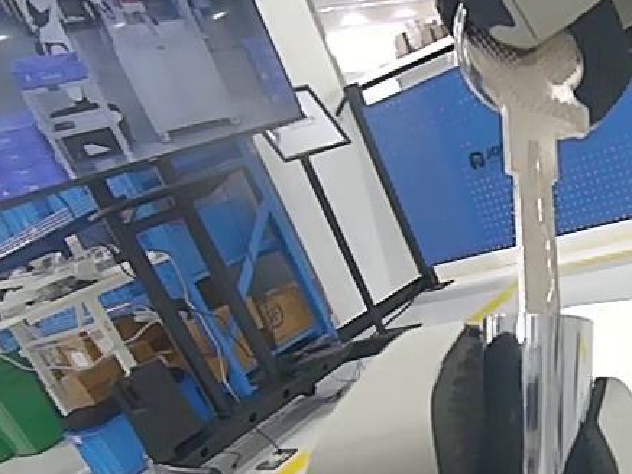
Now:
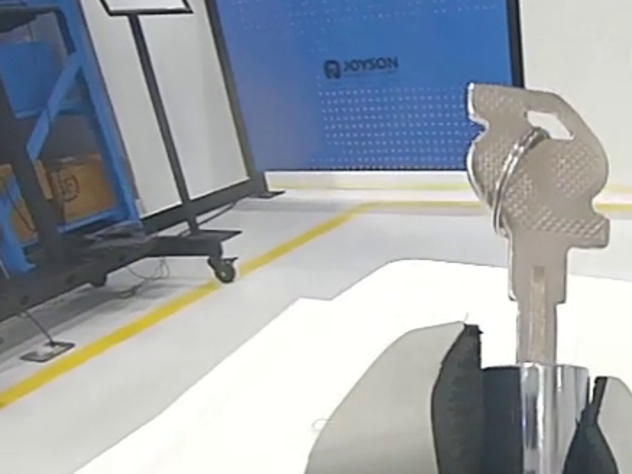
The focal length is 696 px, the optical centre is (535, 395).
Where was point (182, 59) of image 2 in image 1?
[350, 185]
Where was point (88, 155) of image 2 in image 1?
[287, 284]
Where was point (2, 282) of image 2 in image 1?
[233, 406]
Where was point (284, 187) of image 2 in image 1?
[452, 276]
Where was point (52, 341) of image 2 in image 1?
[279, 450]
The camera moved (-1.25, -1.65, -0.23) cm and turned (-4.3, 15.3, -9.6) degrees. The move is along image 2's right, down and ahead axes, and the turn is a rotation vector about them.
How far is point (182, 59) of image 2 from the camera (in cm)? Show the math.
In image 1: (350, 185)
Lens distortion: too large to triangulate
Depth ≈ 314.5 cm
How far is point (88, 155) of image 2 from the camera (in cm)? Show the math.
In image 1: (287, 284)
Lens distortion: too large to triangulate
Depth ≈ 276.6 cm
